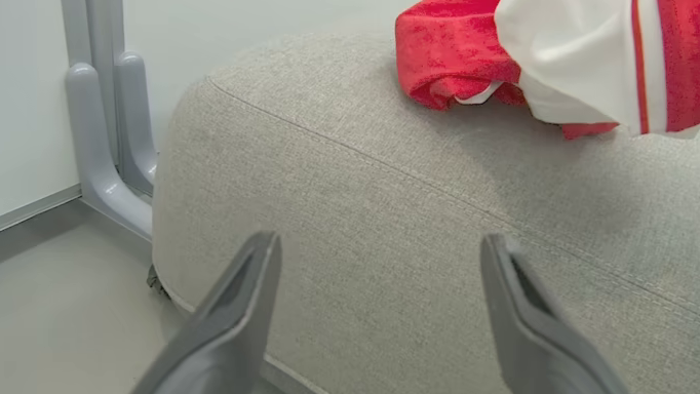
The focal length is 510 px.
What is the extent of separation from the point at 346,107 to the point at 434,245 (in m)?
0.127

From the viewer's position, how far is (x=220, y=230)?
1.341 feet

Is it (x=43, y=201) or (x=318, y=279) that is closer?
(x=318, y=279)

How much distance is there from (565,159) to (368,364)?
0.208 meters

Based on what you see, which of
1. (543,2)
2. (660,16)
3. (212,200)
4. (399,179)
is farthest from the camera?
(212,200)

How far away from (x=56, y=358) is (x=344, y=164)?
40.7cm

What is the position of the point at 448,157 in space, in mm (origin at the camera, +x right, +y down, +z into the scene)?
(68, -27, 346)

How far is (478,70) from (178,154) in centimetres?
25.1

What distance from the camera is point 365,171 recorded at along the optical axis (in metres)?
0.350

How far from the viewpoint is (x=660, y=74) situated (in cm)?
22.0

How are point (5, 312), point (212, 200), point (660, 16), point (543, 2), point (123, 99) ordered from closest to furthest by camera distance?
point (660, 16)
point (543, 2)
point (212, 200)
point (5, 312)
point (123, 99)

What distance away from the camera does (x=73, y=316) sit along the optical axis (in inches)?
22.77

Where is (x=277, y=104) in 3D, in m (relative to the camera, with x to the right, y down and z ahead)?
(-0.055, -0.071, 0.389)

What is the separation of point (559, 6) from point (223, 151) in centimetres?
25.5

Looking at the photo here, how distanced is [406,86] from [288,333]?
220 mm

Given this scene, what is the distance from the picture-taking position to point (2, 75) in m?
0.526

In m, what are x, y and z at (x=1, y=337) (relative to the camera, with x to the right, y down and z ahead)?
(-0.379, 0.153, 0.538)

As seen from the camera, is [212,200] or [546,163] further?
[212,200]

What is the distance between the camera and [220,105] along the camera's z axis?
40.4 cm

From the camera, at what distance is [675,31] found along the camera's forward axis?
0.212 meters

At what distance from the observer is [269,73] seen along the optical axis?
16.25 inches

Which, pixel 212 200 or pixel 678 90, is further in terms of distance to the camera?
pixel 212 200

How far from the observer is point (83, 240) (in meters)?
0.682
